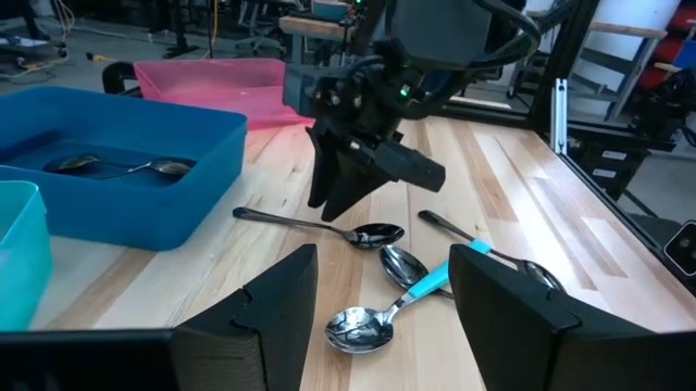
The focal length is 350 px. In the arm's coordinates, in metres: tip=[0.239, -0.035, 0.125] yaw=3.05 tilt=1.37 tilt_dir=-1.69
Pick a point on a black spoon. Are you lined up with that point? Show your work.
Black spoon: at (327, 224)
Where the gripper would land if lowered vertically: below the picture
Offset right in the picture ≈ -0.015 m
Offset up in the picture ≈ 0.208 m
Picture right, in the arm's axes = (cos(yaw), sin(yaw)) = (cos(3.05), sin(3.05)) = (-0.996, 0.091)
Picture up, in the arm's axes = (-sin(yaw), cos(yaw)) = (-0.091, -0.996)
Move = offset right · picture right + offset up · picture up = -0.015 · (-0.996, 0.091) + 0.208 · (-0.091, -0.996) = (-0.004, -0.209) m
Target = tip + move = (0.239, -0.035) + (-0.004, -0.209) = (0.235, -0.244) m
Distance to move = √((-0.004)² + (-0.209)²) = 0.209 m
Lined up (within 0.02 m)? 0.209 ≥ 0.02, so no
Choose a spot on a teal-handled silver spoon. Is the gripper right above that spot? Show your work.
Teal-handled silver spoon: at (406, 299)
Where the gripper would land if lowered vertically: below the picture
Offset right in the picture ≈ 0.050 m
Offset up in the picture ≈ 0.108 m
Picture right, in the arm's axes = (cos(yaw), sin(yaw)) = (cos(3.05), sin(3.05)) = (-0.996, 0.091)
Picture up, in the arm's axes = (-sin(yaw), cos(yaw)) = (-0.091, -0.996)
Move = offset right · picture right + offset up · picture up = 0.050 · (-0.996, 0.091) + 0.108 · (-0.091, -0.996) = (-0.060, -0.103) m
Target = tip + move = (0.239, -0.035) + (-0.060, -0.103) = (0.179, -0.138) m
Distance to move = √((-0.060)² + (-0.103)²) = 0.119 m
Lined up (within 0.02 m)? 0.119 ≥ 0.02, so no
